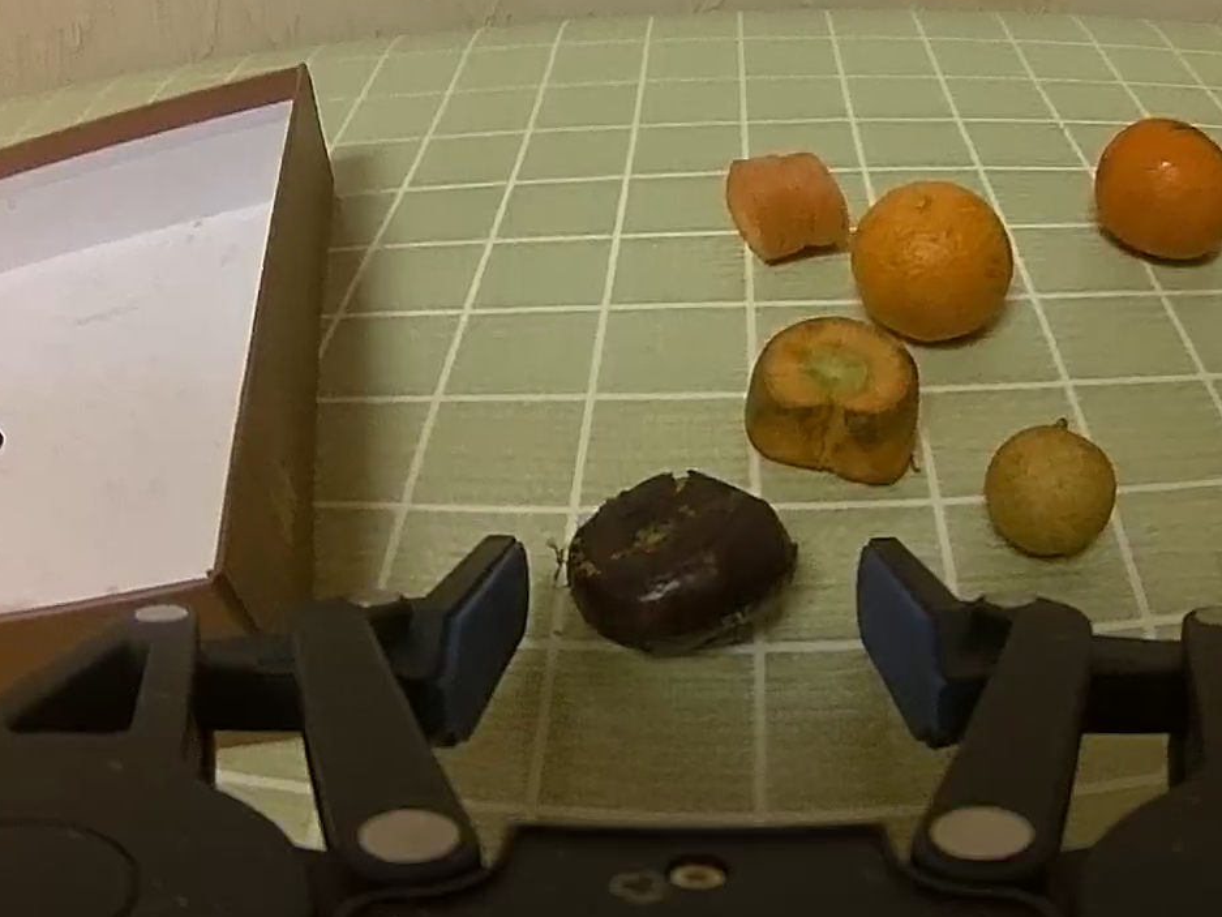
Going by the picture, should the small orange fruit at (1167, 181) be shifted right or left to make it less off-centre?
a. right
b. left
b. left
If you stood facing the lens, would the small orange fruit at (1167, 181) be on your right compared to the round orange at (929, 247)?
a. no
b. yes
a. no
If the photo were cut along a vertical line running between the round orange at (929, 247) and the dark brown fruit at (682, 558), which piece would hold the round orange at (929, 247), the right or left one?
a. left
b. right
b. right
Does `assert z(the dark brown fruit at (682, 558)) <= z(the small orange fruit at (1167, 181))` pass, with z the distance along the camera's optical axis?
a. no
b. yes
b. yes
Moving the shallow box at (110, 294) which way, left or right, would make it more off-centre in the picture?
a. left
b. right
a. left
